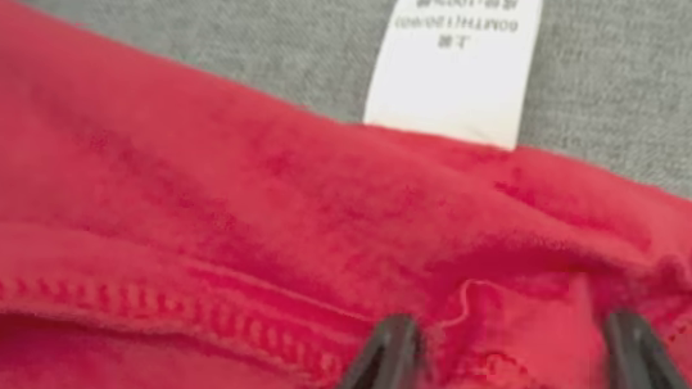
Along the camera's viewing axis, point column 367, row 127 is 11 centimeters out.
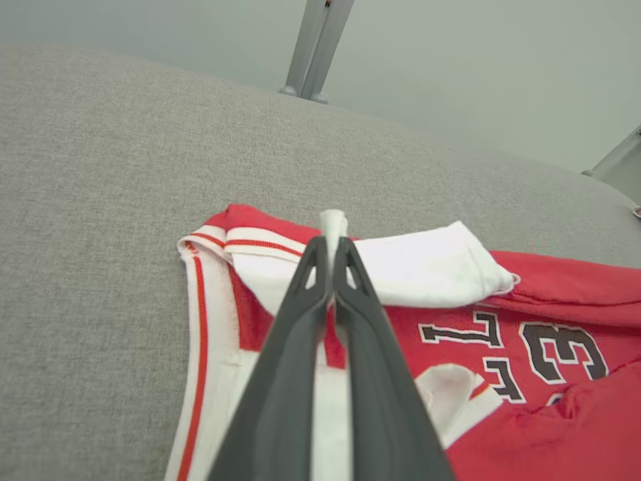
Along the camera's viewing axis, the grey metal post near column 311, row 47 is 61 centimeters out.
